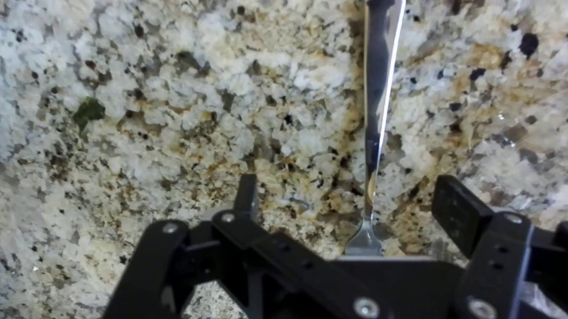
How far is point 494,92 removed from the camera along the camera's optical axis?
0.18m

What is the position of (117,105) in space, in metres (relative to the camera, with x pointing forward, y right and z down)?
(0.207, -0.107, -0.035)

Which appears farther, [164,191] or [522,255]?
[164,191]

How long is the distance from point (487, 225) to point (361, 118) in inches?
3.60

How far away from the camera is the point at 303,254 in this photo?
0.09 metres

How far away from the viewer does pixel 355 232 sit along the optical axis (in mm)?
218

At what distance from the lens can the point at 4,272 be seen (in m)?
0.27

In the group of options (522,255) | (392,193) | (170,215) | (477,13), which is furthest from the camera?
(170,215)

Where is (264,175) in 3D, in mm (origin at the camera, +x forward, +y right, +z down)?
(212, -14, 10)

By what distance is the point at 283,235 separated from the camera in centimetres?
9.8

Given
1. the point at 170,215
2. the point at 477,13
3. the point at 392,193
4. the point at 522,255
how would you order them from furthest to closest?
the point at 170,215, the point at 392,193, the point at 477,13, the point at 522,255

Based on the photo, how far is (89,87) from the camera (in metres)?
0.20

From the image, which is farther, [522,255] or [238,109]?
[238,109]

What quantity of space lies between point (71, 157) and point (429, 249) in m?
0.25

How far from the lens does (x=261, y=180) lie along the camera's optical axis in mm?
213

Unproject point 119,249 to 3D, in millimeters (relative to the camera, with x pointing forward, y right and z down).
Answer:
(249, -128, 68)

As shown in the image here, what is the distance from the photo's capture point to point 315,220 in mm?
219

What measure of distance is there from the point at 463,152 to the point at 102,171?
0.23 m

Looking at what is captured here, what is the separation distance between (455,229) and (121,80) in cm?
20.1

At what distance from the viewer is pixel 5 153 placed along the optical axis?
0.23 meters

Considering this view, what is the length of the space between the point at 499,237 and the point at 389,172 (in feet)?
0.34

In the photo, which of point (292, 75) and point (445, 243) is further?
point (445, 243)

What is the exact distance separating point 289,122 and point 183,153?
7.4 centimetres
